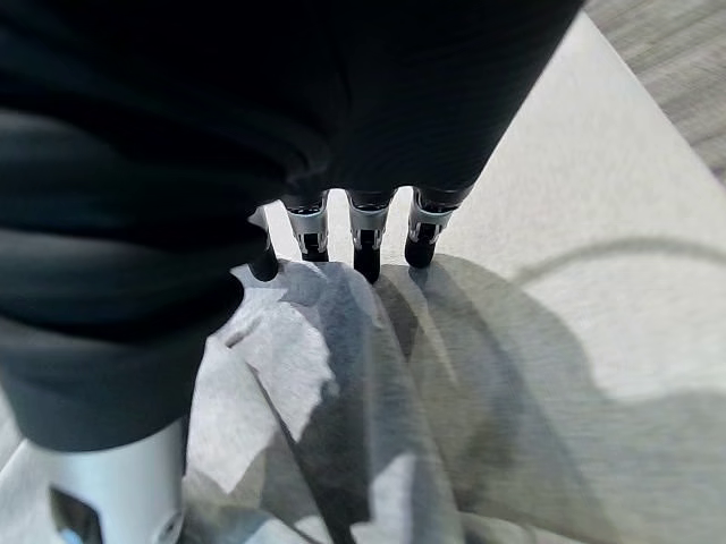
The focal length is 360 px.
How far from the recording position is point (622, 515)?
0.106 metres

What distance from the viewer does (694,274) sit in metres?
0.149

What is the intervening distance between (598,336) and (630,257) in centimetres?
4.4

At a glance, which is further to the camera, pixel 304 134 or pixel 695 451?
pixel 695 451

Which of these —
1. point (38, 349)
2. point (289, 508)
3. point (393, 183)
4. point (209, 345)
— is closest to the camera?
point (38, 349)

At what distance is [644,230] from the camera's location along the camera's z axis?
16.3 cm

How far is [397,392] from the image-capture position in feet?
0.403

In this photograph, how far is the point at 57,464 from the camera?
2.58 inches

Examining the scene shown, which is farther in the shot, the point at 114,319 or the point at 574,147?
the point at 574,147

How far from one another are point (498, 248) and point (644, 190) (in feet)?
0.241

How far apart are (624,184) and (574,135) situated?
0.043 m

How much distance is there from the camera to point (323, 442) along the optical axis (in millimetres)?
125

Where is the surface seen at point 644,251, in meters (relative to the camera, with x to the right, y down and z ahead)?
(0.132, -0.017, 0.158)

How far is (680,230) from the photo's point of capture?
0.159 m

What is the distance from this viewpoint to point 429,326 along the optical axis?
16.2 cm

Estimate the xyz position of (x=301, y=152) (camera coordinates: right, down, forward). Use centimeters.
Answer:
(-0.8, -2.4, 6.4)

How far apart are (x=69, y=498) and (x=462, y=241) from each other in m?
0.174

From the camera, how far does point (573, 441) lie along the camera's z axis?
12.1 centimetres

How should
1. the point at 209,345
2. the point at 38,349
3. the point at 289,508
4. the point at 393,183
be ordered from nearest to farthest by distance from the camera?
the point at 38,349 → the point at 393,183 → the point at 289,508 → the point at 209,345

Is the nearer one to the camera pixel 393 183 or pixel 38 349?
pixel 38 349

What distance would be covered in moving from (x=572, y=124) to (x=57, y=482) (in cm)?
26.6

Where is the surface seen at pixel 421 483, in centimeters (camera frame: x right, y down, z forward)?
(2.2, 5.7, 10.5)

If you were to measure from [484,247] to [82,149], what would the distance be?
0.170 m
